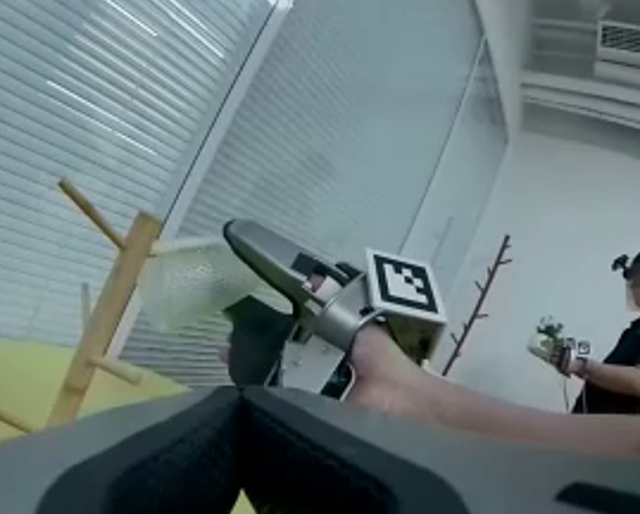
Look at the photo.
need distance the spot at 105,310 to the spot at 491,27

The vector from the spot at 105,310 to the spot at 491,27 has a length of 196 centimeters.

Okay, the spot at 105,310 versus the spot at 543,186: which one's closer to the camera?

Comparing how far the spot at 105,310 and the spot at 543,186 are from the camera, the nearer is the spot at 105,310.

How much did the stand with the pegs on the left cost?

I can't tell its price from a photo.

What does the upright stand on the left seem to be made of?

Light-coloured wood

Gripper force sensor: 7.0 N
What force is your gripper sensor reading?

7.0 N

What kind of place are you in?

An indoor room with glass partitions

